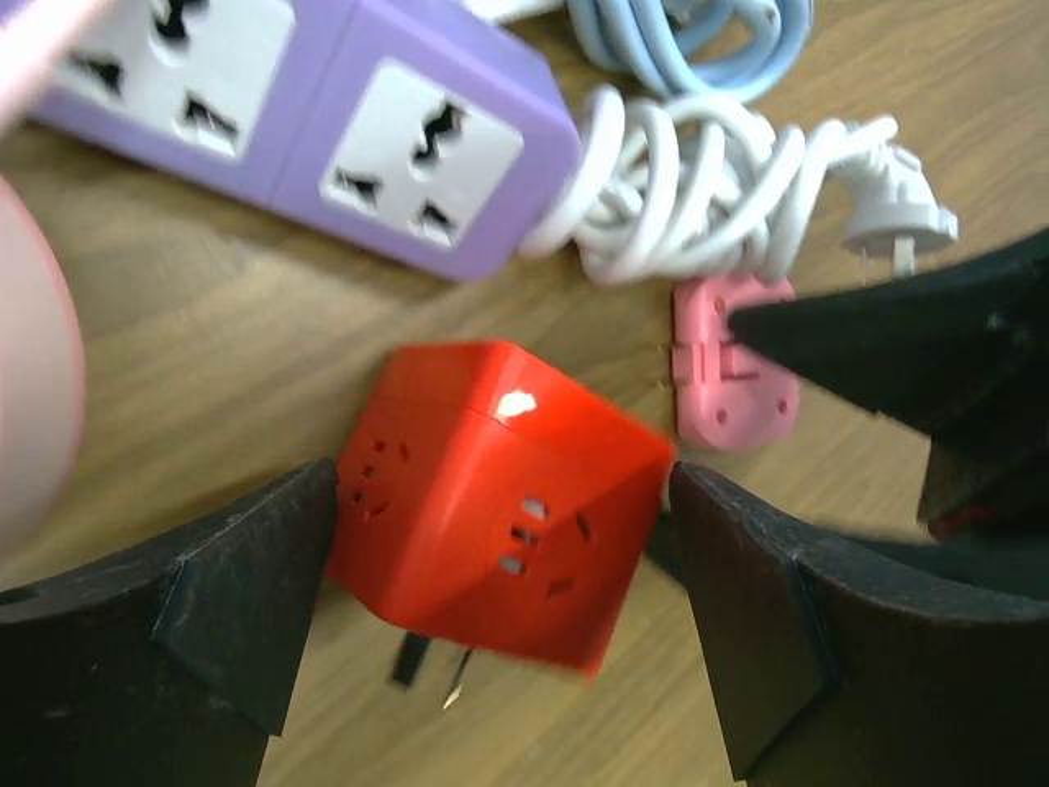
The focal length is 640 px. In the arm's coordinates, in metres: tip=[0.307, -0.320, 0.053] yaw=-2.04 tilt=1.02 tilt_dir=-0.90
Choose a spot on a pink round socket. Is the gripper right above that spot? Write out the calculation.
Pink round socket: at (41, 348)
Where the gripper would land: (503, 472)
Offset right in the image ≈ -0.086 m
Offset up in the image ≈ 0.025 m
Image right, in the arm's axes = (cos(yaw), sin(yaw)) = (cos(-2.04), sin(-2.04)) = (-0.452, -0.892)
Image up, in the arm's axes = (-sin(yaw), cos(yaw)) = (0.892, -0.452)
Move = offset right * image right + offset up * image up = -0.086 * (-0.452, -0.892) + 0.025 * (0.892, -0.452) = (0.061, 0.065) m
Target = tip + move = (0.307, -0.320) + (0.061, 0.065) = (0.368, -0.255) m
Distance to move = sqrt(0.061^2 + 0.065^2) = 0.089 m
Lined up (within 0.02 m)? 0.089 >= 0.02, so no
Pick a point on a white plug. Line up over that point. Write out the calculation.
White plug: at (897, 222)
Where the gripper would land: (503, 472)
Offset right in the image ≈ 0.132 m
Offset up in the image ≈ 0.073 m
Image right, in the arm's axes = (cos(yaw), sin(yaw)) = (cos(-2.04), sin(-2.04)) = (-0.452, -0.892)
Image up, in the arm's axes = (-sin(yaw), cos(yaw)) = (0.892, -0.452)
Move = offset right * image right + offset up * image up = 0.132 * (-0.452, -0.892) + 0.073 * (0.892, -0.452) = (0.005, -0.151) m
Target = tip + move = (0.307, -0.320) + (0.005, -0.151) = (0.312, -0.471) m
Distance to move = sqrt(0.005^2 + (-0.151)^2) = 0.151 m
Lined up already (within 0.02 m)? 0.151 >= 0.02, so no
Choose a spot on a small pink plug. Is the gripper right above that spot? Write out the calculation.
Small pink plug: at (738, 400)
Where the gripper would land: (503, 472)
Offset right in the image ≈ 0.117 m
Offset up in the image ≈ 0.015 m
Image right, in the arm's axes = (cos(yaw), sin(yaw)) = (cos(-2.04), sin(-2.04)) = (-0.452, -0.892)
Image up, in the arm's axes = (-sin(yaw), cos(yaw)) = (0.892, -0.452)
Move = offset right * image right + offset up * image up = 0.117 * (-0.452, -0.892) + 0.015 * (0.892, -0.452) = (-0.040, -0.111) m
Target = tip + move = (0.307, -0.320) + (-0.040, -0.111) = (0.267, -0.431) m
Distance to move = sqrt((-0.040)^2 + (-0.111)^2) = 0.118 m
Lined up (within 0.02 m)? 0.118 >= 0.02, so no
